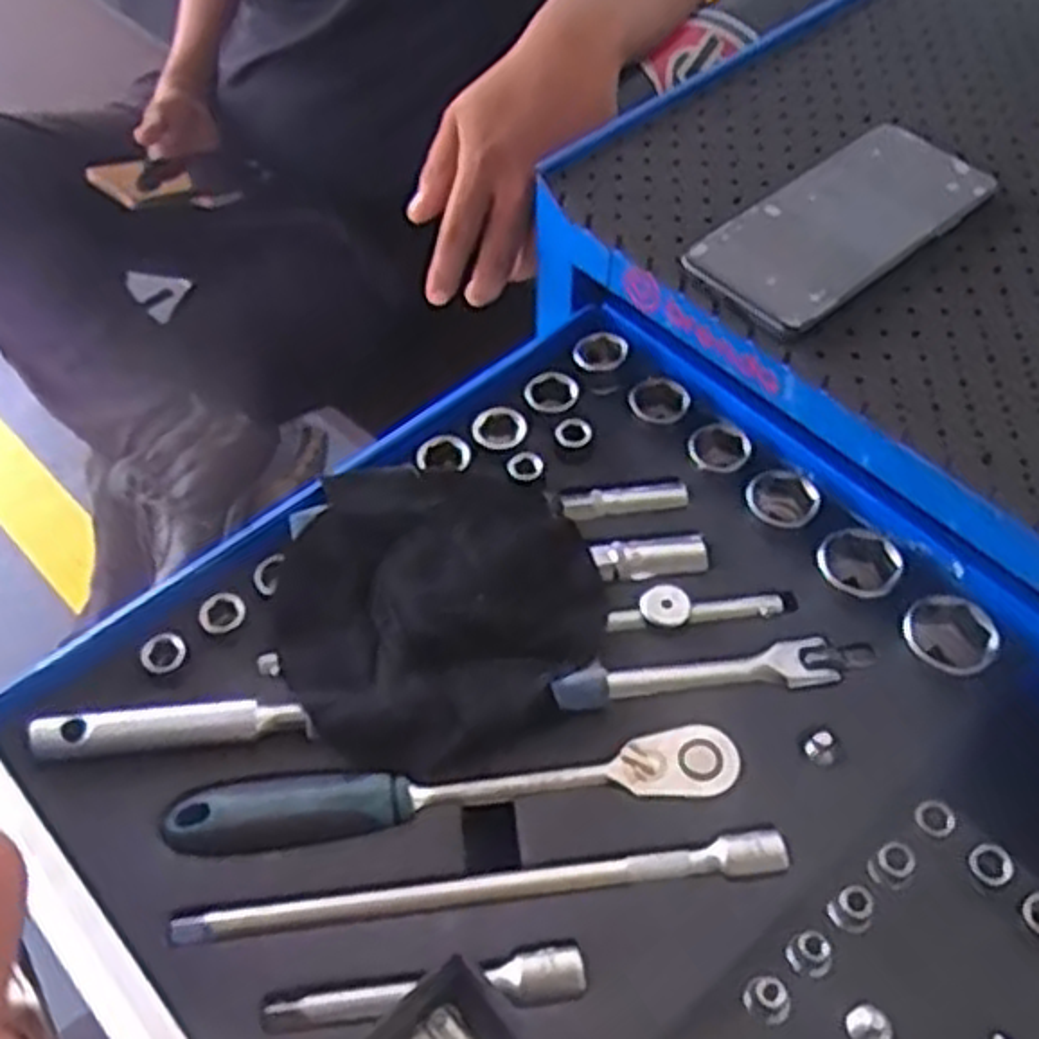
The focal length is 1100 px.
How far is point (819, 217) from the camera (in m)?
0.549
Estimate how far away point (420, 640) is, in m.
0.505
